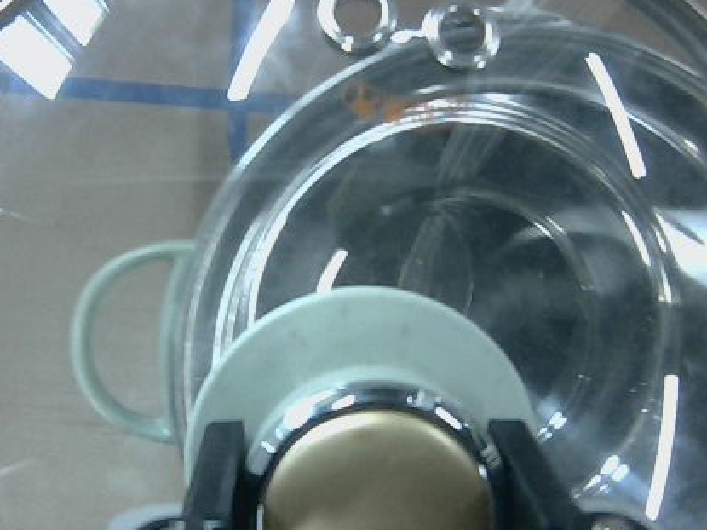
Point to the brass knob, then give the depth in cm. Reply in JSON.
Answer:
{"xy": [367, 524], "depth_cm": 13.2}

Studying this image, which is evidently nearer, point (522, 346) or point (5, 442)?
point (522, 346)

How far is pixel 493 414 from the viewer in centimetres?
15.5

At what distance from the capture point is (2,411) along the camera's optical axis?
0.39 meters

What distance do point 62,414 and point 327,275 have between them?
0.25 meters

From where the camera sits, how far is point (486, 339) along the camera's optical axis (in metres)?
0.16

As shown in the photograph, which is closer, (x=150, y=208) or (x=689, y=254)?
(x=689, y=254)

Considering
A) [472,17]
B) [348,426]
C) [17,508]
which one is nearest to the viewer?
[348,426]

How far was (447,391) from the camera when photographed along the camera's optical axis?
0.501ft

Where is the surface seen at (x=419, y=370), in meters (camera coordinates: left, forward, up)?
(-0.013, 0.152, -0.020)

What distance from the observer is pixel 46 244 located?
393 mm

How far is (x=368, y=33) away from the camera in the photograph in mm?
220

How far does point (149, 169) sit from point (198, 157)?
26 mm

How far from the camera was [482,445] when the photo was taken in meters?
0.14

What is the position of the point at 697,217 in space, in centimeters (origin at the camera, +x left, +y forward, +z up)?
(-8.9, 20.9, 1.2)

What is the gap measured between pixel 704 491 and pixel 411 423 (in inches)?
4.79

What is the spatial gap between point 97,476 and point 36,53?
253 millimetres

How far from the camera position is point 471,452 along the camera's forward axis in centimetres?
13.3
